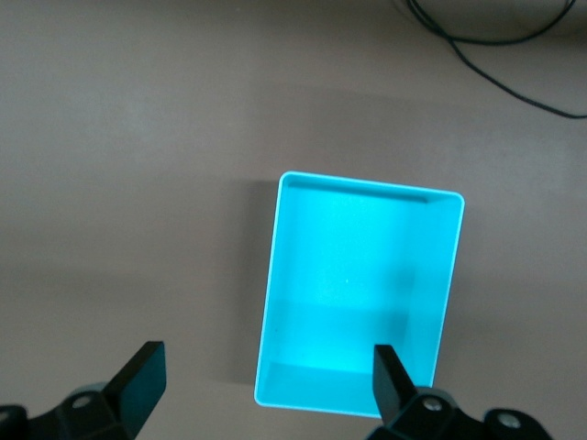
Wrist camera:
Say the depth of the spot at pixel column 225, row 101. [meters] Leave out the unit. 0.537
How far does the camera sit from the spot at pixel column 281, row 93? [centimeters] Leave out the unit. 53.8
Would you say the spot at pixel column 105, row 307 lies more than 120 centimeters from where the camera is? no
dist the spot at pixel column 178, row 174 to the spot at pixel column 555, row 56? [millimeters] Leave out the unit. 606
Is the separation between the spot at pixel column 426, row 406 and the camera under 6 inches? yes
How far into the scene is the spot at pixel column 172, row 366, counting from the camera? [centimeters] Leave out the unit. 57.8
